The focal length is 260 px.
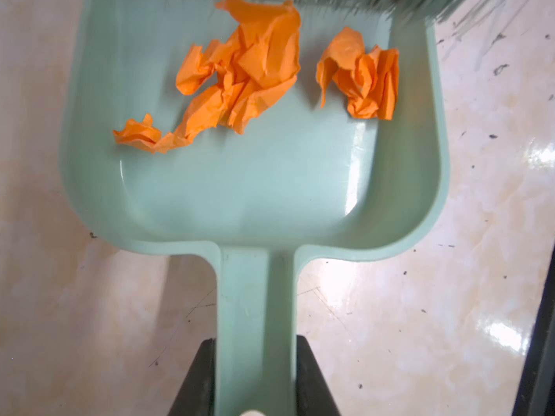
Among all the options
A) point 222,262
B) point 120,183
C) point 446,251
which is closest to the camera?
point 222,262

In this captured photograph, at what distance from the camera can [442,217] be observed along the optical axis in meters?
0.144

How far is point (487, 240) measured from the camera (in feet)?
0.489

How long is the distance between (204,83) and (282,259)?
0.273 feet

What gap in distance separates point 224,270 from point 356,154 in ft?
0.272

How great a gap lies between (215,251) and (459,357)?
147 mm

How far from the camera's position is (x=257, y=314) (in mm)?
79

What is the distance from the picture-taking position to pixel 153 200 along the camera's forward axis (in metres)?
0.113

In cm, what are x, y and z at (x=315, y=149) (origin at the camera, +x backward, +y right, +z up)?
(-12.5, 1.7, 2.6)

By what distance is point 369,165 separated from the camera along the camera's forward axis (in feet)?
0.424

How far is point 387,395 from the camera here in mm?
145

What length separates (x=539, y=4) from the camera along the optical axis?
0.146 meters

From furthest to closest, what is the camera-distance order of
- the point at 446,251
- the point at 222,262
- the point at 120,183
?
1. the point at 446,251
2. the point at 120,183
3. the point at 222,262

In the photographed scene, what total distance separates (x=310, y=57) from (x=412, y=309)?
128mm

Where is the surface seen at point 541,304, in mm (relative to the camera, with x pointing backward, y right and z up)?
(-156, 138, -48)

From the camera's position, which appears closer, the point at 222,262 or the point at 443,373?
the point at 222,262

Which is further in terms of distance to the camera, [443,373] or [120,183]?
[443,373]

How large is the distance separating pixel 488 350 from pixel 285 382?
135mm

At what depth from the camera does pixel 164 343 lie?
0.124 meters

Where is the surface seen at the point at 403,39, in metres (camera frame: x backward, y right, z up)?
(-0.127, 0.057, 0.072)

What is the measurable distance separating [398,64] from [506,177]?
0.080 m

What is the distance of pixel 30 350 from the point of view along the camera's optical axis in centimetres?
11.4
